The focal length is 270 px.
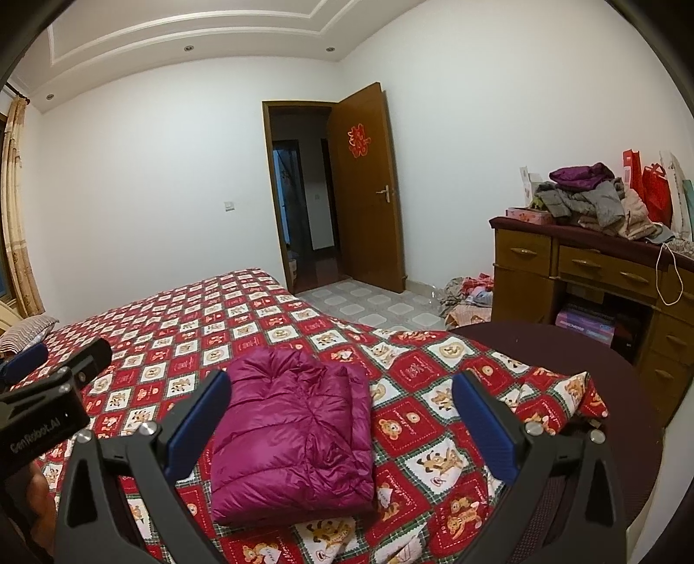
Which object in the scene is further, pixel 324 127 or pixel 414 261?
pixel 324 127

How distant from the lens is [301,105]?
233.4cm

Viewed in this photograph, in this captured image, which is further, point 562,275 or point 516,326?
point 562,275

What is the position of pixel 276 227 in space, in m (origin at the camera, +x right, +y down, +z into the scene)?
(-0.632, -0.665, 2.504)

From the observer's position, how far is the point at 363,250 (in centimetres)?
279.8

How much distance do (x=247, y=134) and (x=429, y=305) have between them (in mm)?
2330

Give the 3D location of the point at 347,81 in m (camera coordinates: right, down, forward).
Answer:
(0.069, -2.442, 2.318)

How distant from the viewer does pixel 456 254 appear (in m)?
1.87

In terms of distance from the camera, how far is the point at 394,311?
87.30 inches

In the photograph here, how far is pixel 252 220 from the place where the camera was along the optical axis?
7.713 ft

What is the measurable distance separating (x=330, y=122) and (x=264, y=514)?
3.32 metres

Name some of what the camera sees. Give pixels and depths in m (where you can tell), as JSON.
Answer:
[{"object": "open door", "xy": [369, 190], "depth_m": 2.449}, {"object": "wooden dresser", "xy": [599, 268]}]

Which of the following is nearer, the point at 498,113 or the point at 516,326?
the point at 516,326

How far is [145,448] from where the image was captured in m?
0.06

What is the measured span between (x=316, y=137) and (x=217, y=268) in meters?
2.22

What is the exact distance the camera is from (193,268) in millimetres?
2140

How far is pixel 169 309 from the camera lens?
1036 millimetres

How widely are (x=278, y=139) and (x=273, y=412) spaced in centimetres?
338.8
